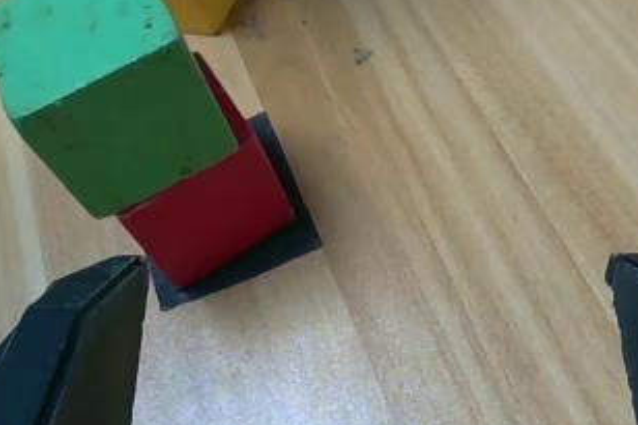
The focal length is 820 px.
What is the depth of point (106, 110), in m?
0.18
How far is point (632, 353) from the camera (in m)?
0.12
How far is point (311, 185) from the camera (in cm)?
24.3
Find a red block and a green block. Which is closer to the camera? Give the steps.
Red block: pixel (224, 210), depth ≈ 22.0 cm
Green block: pixel (100, 81), depth ≈ 17.6 cm
Comparison: 17.6 < 22.0
Closer to the camera: green block
